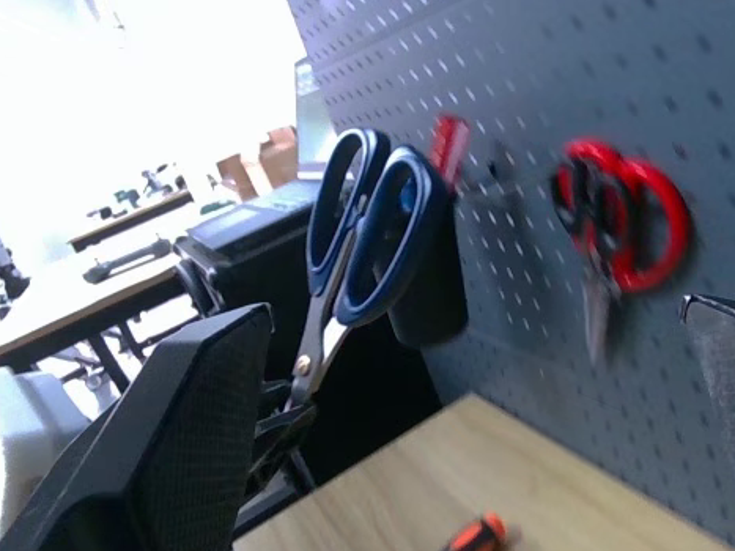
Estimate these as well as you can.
**Question:** Pixel column 454, row 384 vs pixel column 131, row 389, which is nearer the lens?
a: pixel column 131, row 389
b: pixel column 454, row 384
**Answer:** a: pixel column 131, row 389

**Question:** Where along the depth axis is pixel column 99, row 482, counting from the camera?
a: 11 cm
b: 6 cm
**Answer:** b: 6 cm

**Question:** Need depth of pixel column 550, row 373 from the camera.
a: 51 cm
b: 82 cm
**Answer:** a: 51 cm

**Question:** Say which is more distant from the camera: pixel column 539, row 484 or pixel column 539, row 257.
a: pixel column 539, row 257
b: pixel column 539, row 484
**Answer:** b: pixel column 539, row 484

